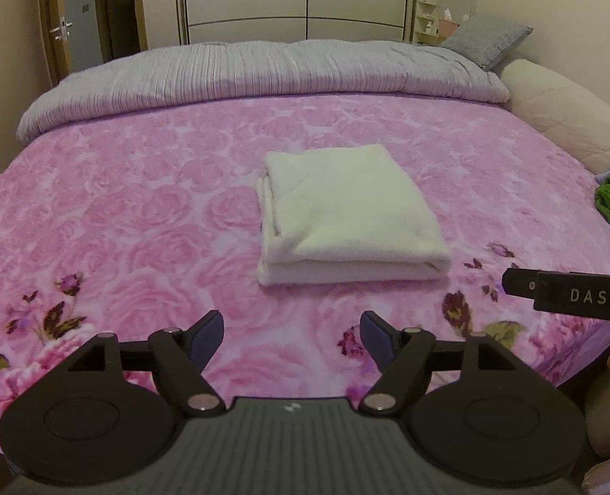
In camera coordinates, the surface at column 74, row 51 has a depth of 174.6 centimetres.
The depth of the surface at column 279, row 294 is 33.1 centimetres.
The picture puts the surface at column 427, row 129 at a depth of 74.2 centimetres.
The distance between the camera and the surface at column 320, row 29 comes out to 176.8 centimetres.
